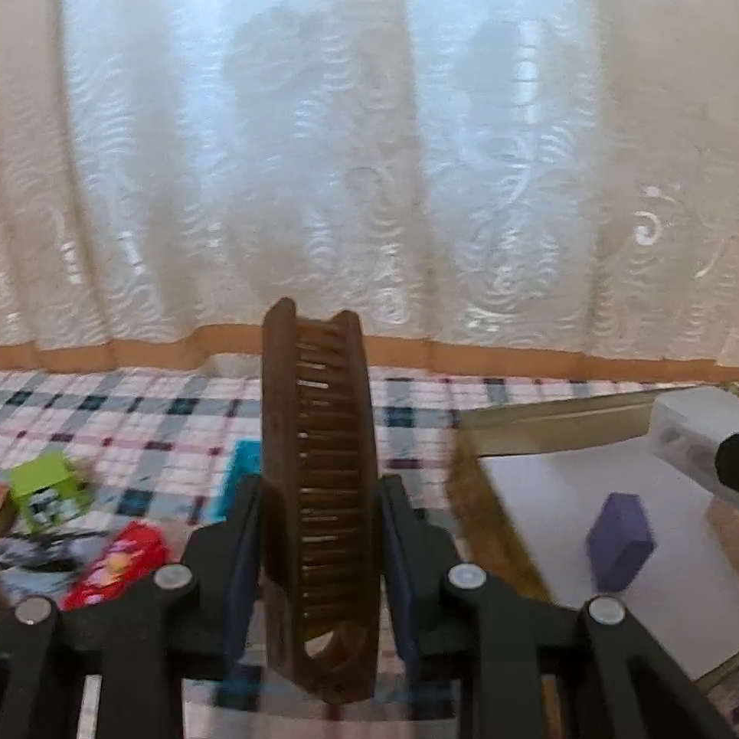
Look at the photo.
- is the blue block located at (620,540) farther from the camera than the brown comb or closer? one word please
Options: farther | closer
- farther
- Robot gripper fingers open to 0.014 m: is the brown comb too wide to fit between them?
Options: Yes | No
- Yes
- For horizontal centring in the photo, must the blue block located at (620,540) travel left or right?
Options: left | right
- left
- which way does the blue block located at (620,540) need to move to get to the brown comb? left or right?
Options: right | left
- left
